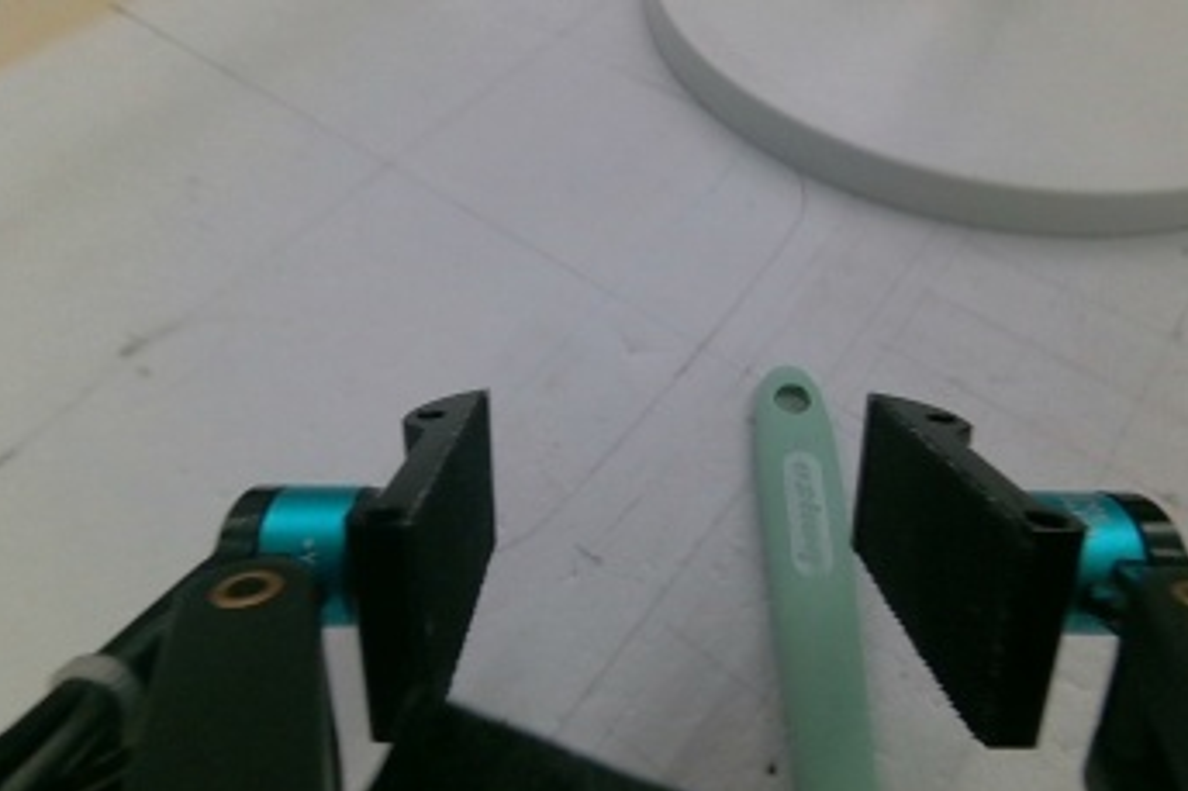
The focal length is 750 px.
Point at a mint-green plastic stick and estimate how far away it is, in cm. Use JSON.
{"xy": [799, 481], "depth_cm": 14.3}
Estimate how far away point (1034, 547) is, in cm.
6.8
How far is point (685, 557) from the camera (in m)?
0.141
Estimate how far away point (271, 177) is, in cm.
19.9
